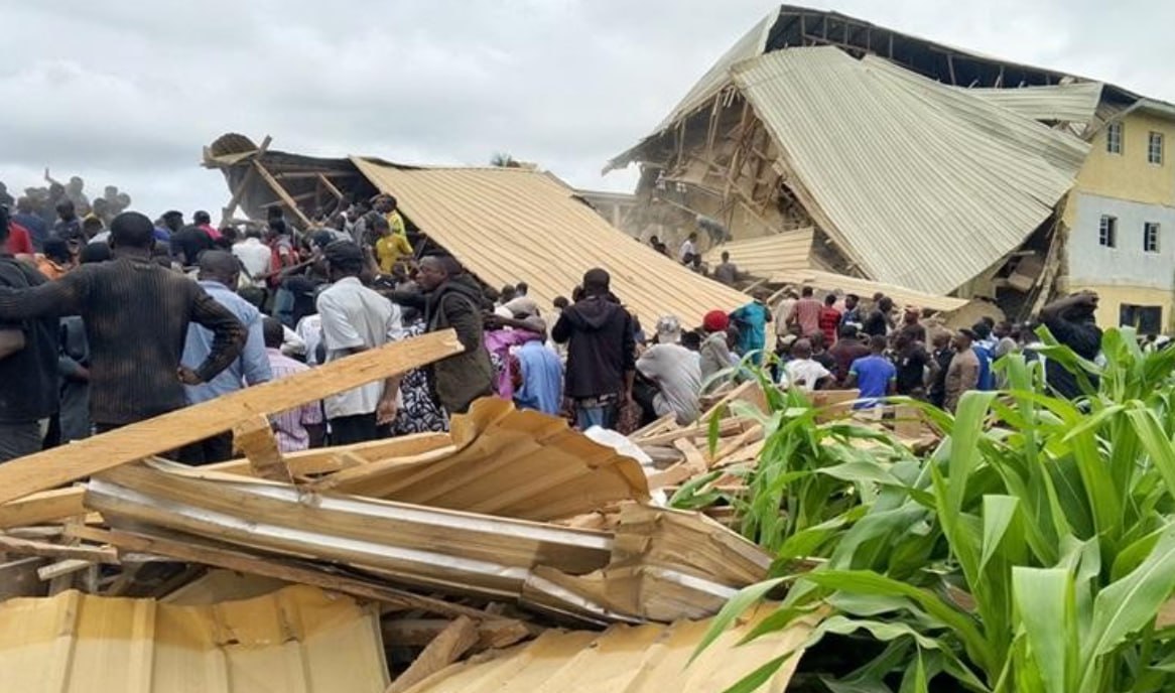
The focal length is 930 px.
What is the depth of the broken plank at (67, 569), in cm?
228.3
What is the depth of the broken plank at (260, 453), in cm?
202.9
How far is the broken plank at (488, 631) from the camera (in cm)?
222.3
